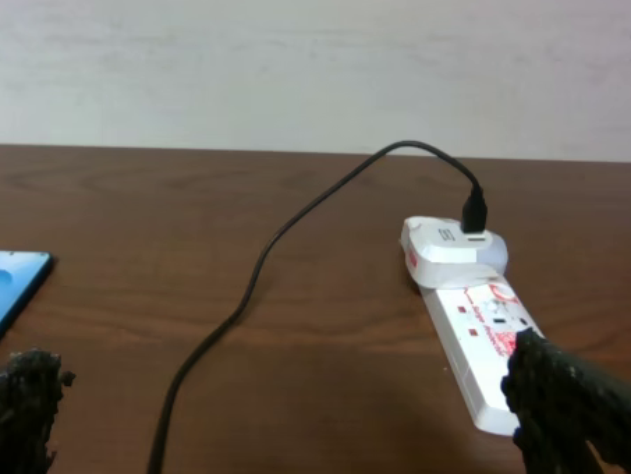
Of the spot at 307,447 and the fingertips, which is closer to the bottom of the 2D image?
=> the spot at 307,447
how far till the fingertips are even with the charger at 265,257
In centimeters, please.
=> 27.9
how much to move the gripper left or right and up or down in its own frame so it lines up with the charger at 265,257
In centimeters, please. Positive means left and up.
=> +0.5, -12.4
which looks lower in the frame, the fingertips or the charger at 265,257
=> the fingertips
